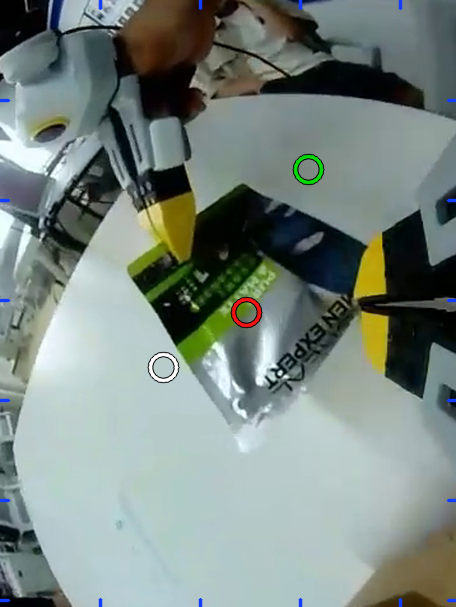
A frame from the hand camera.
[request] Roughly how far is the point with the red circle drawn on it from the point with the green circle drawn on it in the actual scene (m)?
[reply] 0.179
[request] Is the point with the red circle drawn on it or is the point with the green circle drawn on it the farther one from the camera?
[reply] point with the green circle drawn on it
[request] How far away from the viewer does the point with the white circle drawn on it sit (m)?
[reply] 0.266
